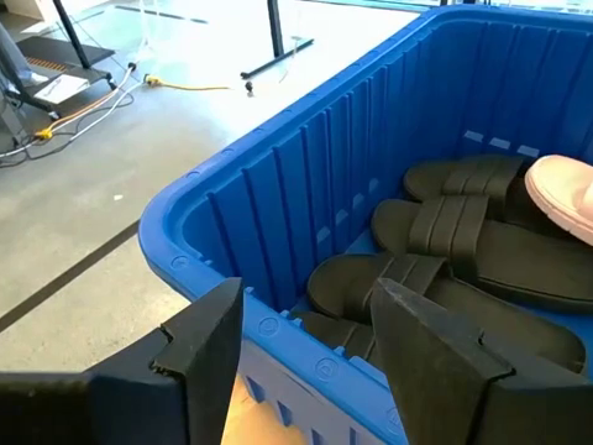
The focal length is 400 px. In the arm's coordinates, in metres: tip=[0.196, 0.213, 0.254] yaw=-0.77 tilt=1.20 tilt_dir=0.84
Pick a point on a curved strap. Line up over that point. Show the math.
Curved strap: at (451, 215)
Going straight down, the gripper lands at: (320, 402)
Error right in the image: about 0.147 m
Error up in the image: about 0.236 m
Image right, in the arm's axes = (cos(yaw), sin(yaw)) = (cos(-0.77), sin(-0.77)) = (0.718, -0.696)
Image up, in the arm's axes = (-sin(yaw), cos(yaw)) = (0.696, 0.718)
Move = error right * image right + error up * image up = 0.147 * (0.718, -0.696) + 0.236 * (0.696, 0.718) = (0.270, 0.067) m
Goal = tip + move = (0.196, 0.213) + (0.270, 0.067) = (0.466, 0.280) m
Length of the move = sqrt(0.270^2 + 0.067^2) = 0.278 m
Already lined up (within 0.02 m)? 0.278 >= 0.02, so no
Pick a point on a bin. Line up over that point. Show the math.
Bin: at (493, 79)
Going straight down, the gripper lands at: (320, 402)
Error right in the image: about 0.223 m
Error up in the image: about 0.365 m
Image right, in the arm's axes = (cos(yaw), sin(yaw)) = (cos(-0.77), sin(-0.77)) = (0.718, -0.696)
Image up, in the arm's axes = (-sin(yaw), cos(yaw)) = (0.696, 0.718)
Move = error right * image right + error up * image up = 0.223 * (0.718, -0.696) + 0.365 * (0.696, 0.718) = (0.414, 0.107) m
Goal = tip + move = (0.196, 0.213) + (0.414, 0.107) = (0.610, 0.320) m
Length of the move = sqrt(0.414^2 + 0.107^2) = 0.428 m
Already lined up (within 0.02 m)? 0.428 >= 0.02, so no
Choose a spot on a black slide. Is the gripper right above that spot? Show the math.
Black slide: at (542, 271)
Going straight down, the gripper lands at: (320, 402)
Error right in the image: about 0.217 m
Error up in the image: about 0.178 m
Image right, in the arm's axes = (cos(yaw), sin(yaw)) = (cos(-0.77), sin(-0.77)) = (0.718, -0.696)
Image up, in the arm's axes = (-sin(yaw), cos(yaw)) = (0.696, 0.718)
Move = error right * image right + error up * image up = 0.217 * (0.718, -0.696) + 0.178 * (0.696, 0.718) = (0.280, -0.023) m
Goal = tip + move = (0.196, 0.213) + (0.280, -0.023) = (0.476, 0.190) m
Length of the move = sqrt(0.280^2 + (-0.023)^2) = 0.281 m
Lined up (within 0.02 m)? 0.281 >= 0.02, so no
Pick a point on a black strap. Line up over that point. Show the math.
Black strap: at (413, 270)
Going straight down, the gripper lands at: (320, 402)
Error right in the image: about 0.090 m
Error up in the image: about 0.164 m
Image right, in the arm's axes = (cos(yaw), sin(yaw)) = (cos(-0.77), sin(-0.77)) = (0.718, -0.696)
Image up, in the arm's axes = (-sin(yaw), cos(yaw)) = (0.696, 0.718)
Move = error right * image right + error up * image up = 0.090 * (0.718, -0.696) + 0.164 * (0.696, 0.718) = (0.179, 0.055) m
Goal = tip + move = (0.196, 0.213) + (0.179, 0.055) = (0.375, 0.268) m
Length of the move = sqrt(0.179^2 + 0.055^2) = 0.187 m
Already lined up (within 0.02 m)? 0.187 >= 0.02, so no
